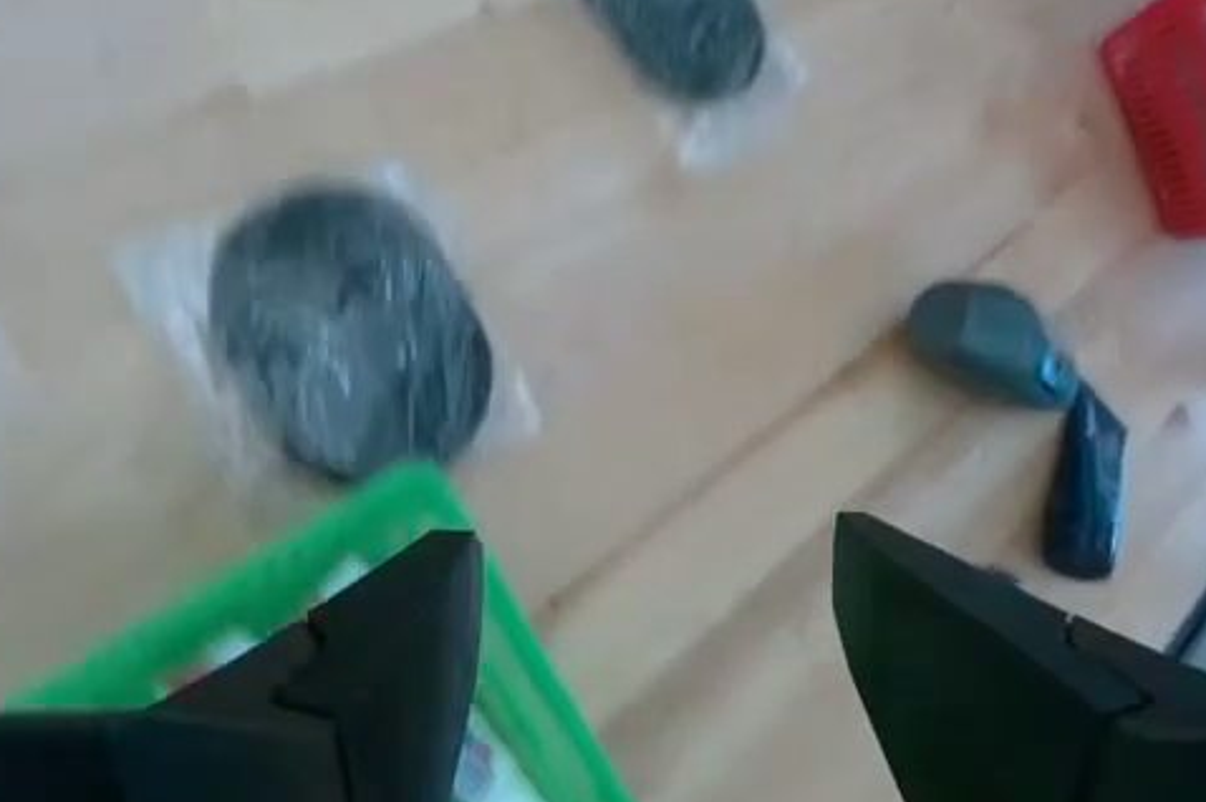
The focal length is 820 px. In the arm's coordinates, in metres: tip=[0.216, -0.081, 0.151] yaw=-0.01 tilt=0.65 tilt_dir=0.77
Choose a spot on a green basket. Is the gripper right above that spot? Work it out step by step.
Green basket: pixel (404, 505)
Spot straight below the gripper: (407, 511)
Gap right in the image: about 0.000 m
Gap up in the image: about 0.001 m
Image right, in the arm's axes = (cos(yaw), sin(yaw)) = (cos(-0.01), sin(-0.01)) = (1.000, -0.010)
Image up, in the arm's axes = (-sin(yaw), cos(yaw)) = (0.010, 1.000)
Move = gap right * image right + gap up * image up = 0.000 * (1.000, -0.010) + 0.001 * (0.010, 1.000) = (0.000, 0.001) m
New position = tip + move = (0.216, -0.081) + (0.000, 0.001) = (0.216, -0.080) m
Distance to move = sqrt(0.000^2 + 0.001^2) = 0.001 m
Lined up (within 0.02 m)? 0.001 < 0.02, so yes
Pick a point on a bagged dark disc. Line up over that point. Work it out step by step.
Bagged dark disc: pixel (349, 336)
Spot straight below the gripper: (407, 511)
Gap right in the image: about -0.005 m
Gap up in the image: about 0.052 m
Image right, in the arm's axes = (cos(yaw), sin(yaw)) = (cos(-0.01), sin(-0.01)) = (1.000, -0.010)
Image up, in the arm's axes = (-sin(yaw), cos(yaw)) = (0.010, 1.000)
Move = gap right * image right + gap up * image up = -0.005 * (1.000, -0.010) + 0.052 * (0.010, 1.000) = (-0.004, 0.052) m
New position = tip + move = (0.216, -0.081) + (-0.004, 0.052) = (0.212, -0.029) m
Distance to move = sqrt((-0.004)^2 + 0.052^2) = 0.052 m
Lined up before moving (within 0.02 m)? 0.052 >= 0.02, so no
